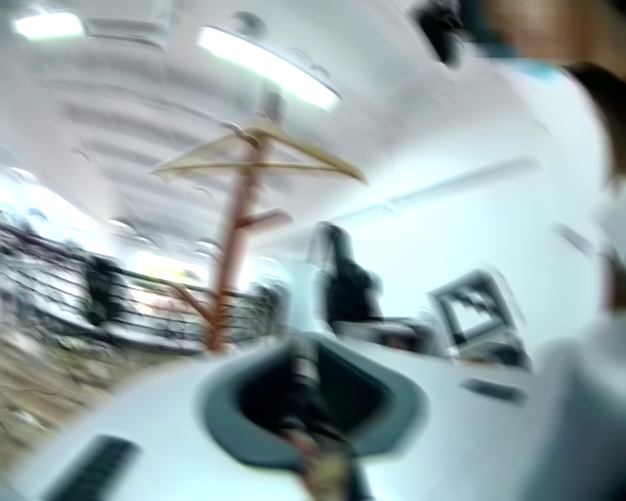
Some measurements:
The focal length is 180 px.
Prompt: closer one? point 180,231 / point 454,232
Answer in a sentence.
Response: It looks like point 454,232 is nearer.

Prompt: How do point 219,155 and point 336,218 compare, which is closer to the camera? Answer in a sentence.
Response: Point 336,218 is closer.

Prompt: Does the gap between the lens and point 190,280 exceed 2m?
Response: yes

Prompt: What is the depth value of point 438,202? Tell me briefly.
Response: Depth: 1.31m.

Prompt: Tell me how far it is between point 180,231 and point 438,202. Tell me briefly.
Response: About 5.81m apart.

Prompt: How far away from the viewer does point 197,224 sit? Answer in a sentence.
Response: It's roughly 4.49m from the lens.

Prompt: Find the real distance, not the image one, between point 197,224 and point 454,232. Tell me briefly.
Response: Roughly 5.57m in a straight line.

